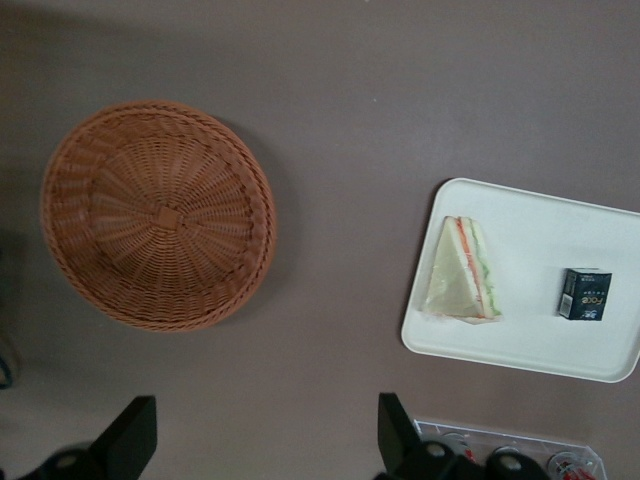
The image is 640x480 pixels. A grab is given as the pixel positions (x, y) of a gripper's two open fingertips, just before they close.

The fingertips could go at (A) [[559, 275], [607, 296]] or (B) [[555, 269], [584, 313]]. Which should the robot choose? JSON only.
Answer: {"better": "A", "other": "finger_hits_object"}

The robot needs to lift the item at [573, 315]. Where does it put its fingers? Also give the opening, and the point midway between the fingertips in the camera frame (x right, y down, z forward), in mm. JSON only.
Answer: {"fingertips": [[550, 303], [609, 297]], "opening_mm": 89, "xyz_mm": [385, 83, 576]}

